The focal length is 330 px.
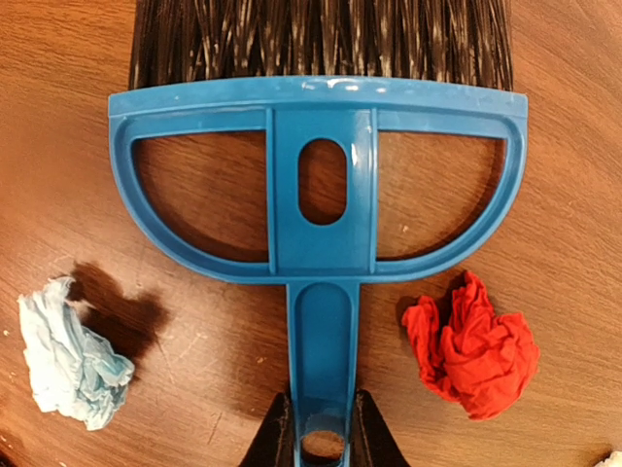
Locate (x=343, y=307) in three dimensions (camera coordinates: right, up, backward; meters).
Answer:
(0.007, -0.020, -0.083)

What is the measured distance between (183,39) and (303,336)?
8.4cm

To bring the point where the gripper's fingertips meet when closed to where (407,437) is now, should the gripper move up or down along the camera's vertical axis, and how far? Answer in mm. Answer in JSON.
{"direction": "down", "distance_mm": 19}

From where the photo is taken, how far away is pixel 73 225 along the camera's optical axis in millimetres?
81

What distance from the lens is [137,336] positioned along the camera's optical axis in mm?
88

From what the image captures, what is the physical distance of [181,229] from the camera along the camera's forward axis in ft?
0.271

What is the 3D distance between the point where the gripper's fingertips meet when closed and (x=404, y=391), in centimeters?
2.7

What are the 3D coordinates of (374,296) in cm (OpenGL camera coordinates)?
(1.6, -1.8, -8.8)

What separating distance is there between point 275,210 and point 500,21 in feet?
0.270

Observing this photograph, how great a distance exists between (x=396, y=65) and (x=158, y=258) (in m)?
0.079

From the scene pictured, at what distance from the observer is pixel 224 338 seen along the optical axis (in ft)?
0.290

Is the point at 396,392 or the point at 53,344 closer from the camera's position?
the point at 53,344

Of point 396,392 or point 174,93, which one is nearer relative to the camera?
point 174,93

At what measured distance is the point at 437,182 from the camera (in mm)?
83

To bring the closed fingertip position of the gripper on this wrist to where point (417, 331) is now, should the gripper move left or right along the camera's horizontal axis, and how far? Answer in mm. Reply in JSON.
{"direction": "right", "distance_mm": 24}

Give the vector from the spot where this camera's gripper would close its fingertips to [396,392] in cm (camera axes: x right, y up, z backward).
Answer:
(2.4, 0.3, -0.2)

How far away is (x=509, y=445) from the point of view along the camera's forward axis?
104 millimetres

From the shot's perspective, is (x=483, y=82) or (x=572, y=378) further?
(x=572, y=378)

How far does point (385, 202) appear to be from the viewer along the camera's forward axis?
0.083 meters

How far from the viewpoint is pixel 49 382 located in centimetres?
6.7

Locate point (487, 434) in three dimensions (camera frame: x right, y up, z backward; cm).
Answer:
(6.8, -8.0, -10.1)

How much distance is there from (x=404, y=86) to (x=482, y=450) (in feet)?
0.451

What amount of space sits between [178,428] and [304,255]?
0.261 feet

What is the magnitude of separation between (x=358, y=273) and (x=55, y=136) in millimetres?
98

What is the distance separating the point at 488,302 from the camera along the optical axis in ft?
0.273
